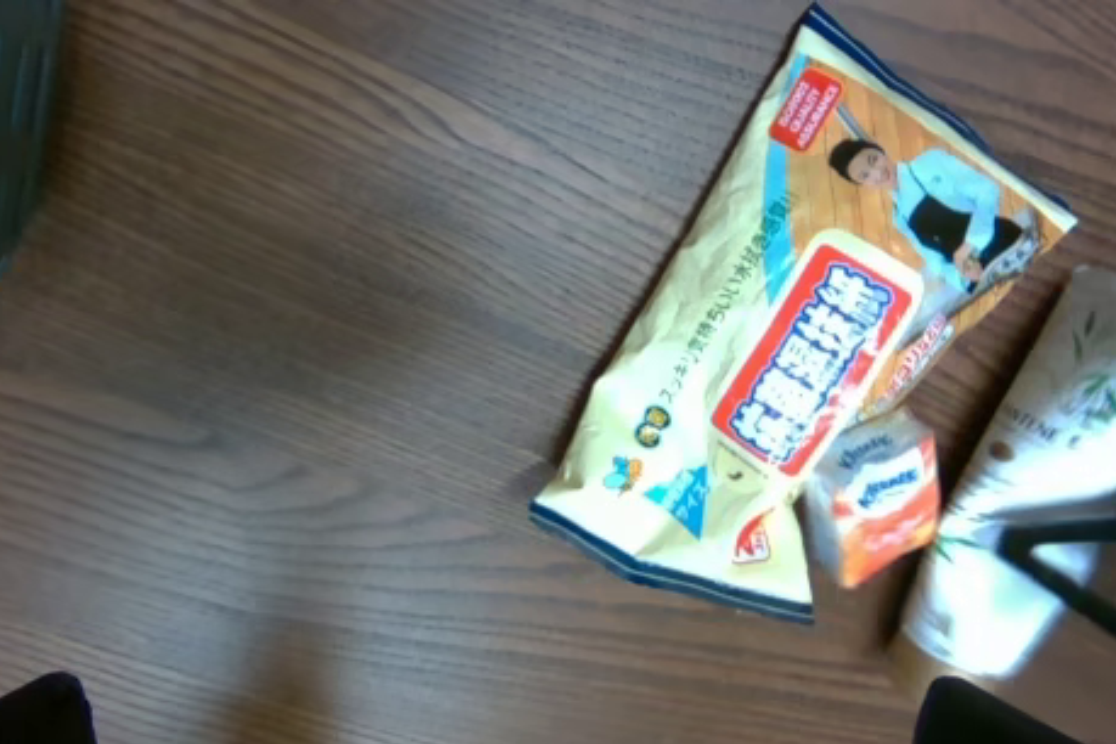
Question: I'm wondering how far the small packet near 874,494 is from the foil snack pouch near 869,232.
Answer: About 112 mm

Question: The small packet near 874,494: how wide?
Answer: About 59 mm

